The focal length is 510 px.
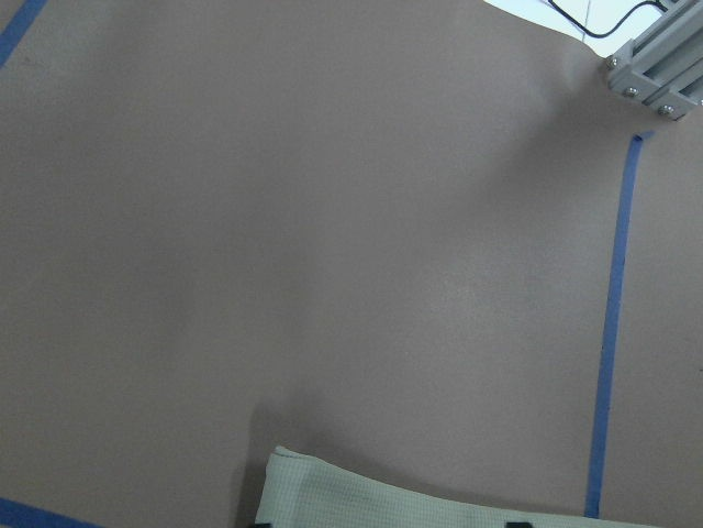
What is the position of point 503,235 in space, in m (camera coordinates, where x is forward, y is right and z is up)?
(0.328, 0.097, 0.020)

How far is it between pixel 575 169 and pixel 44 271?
13.14 inches

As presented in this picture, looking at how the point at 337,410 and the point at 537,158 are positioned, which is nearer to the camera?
the point at 337,410

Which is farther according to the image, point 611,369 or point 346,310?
point 611,369

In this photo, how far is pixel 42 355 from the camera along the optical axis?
0.793 feet

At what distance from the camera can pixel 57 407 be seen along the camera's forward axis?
0.779 feet

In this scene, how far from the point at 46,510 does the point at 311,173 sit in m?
0.214

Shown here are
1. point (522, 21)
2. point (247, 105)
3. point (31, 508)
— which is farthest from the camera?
point (522, 21)

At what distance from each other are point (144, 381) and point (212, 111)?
15.6 cm

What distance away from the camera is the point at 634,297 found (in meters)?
0.342

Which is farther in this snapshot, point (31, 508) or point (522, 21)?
point (522, 21)

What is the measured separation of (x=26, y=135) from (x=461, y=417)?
0.918 feet

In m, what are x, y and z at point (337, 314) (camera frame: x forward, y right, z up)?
(0.285, -0.008, -0.026)

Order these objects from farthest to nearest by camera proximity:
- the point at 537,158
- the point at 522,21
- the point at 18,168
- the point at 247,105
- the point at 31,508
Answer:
the point at 522,21 > the point at 537,158 > the point at 247,105 > the point at 18,168 > the point at 31,508

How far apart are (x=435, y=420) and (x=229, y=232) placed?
0.506 ft

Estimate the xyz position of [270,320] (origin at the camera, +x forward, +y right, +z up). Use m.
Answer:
(0.274, -0.044, -0.029)

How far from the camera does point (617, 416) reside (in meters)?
0.315

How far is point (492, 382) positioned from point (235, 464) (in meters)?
0.150

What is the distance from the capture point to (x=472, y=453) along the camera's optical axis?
0.928 ft

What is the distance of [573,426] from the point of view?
0.304 meters

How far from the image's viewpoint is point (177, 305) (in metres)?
0.264

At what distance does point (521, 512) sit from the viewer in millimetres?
277

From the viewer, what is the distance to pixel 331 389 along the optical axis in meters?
0.272
